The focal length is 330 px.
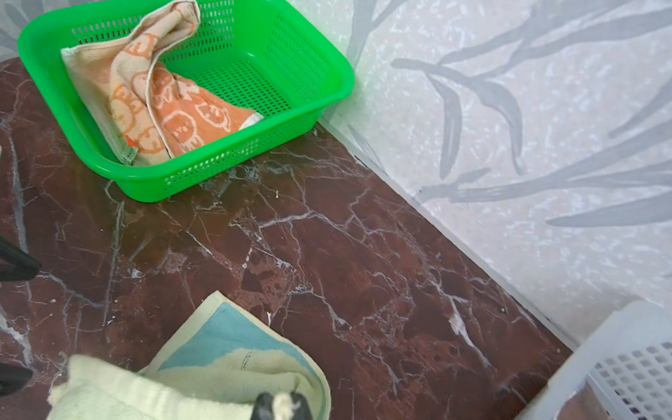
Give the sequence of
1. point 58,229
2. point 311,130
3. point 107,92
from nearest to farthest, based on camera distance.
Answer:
point 58,229
point 107,92
point 311,130

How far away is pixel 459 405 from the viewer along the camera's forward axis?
396mm

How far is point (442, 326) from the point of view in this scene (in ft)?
1.447

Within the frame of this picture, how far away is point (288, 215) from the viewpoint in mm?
442

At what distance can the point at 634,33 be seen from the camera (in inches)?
14.07

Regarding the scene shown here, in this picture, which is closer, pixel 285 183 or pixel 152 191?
pixel 152 191

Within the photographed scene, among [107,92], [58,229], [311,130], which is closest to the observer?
[58,229]

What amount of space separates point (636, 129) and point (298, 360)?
0.399m

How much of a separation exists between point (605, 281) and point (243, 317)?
1.466 ft

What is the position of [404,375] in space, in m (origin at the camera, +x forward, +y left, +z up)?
(0.389, -0.073, -0.175)

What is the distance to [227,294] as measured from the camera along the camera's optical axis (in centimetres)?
35.6

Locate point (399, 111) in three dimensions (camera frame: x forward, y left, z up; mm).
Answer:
(519, -87, 135)

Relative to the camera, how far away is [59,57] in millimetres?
359

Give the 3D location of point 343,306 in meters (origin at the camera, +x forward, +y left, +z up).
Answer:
(0.403, -0.006, -0.109)

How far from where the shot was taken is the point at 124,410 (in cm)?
21.5

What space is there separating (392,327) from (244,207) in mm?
229

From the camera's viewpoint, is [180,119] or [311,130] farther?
[311,130]

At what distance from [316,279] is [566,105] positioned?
32.4 centimetres

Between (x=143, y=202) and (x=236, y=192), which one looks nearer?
(x=143, y=202)

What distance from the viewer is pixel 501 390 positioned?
42.6 centimetres

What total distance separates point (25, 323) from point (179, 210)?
0.185 m

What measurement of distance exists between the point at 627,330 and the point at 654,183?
0.161 metres

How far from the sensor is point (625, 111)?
38.8 cm
